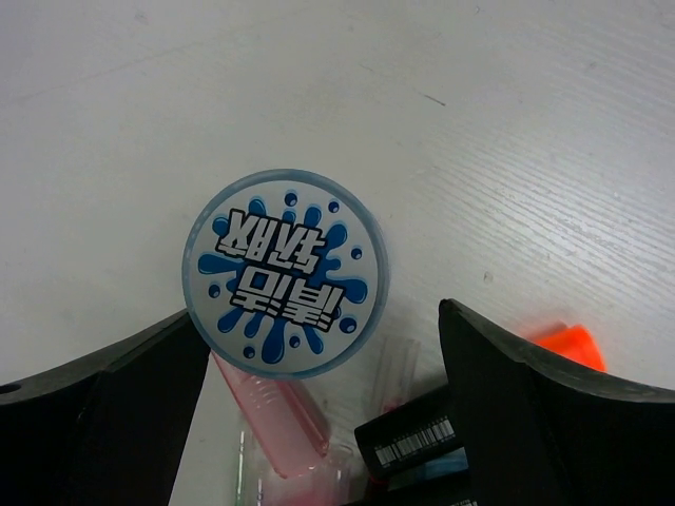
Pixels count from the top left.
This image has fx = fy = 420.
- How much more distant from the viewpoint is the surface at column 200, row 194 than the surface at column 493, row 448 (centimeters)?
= 10.2
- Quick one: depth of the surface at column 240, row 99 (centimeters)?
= 19.6
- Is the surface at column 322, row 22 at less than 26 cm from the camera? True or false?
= True.
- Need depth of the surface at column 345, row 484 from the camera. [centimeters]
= 19.1
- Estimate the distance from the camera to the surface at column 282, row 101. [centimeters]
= 19.4
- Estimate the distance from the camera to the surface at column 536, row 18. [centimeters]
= 18.1
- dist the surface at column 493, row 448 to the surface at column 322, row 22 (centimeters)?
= 18.6
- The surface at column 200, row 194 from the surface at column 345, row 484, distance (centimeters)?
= 15.2
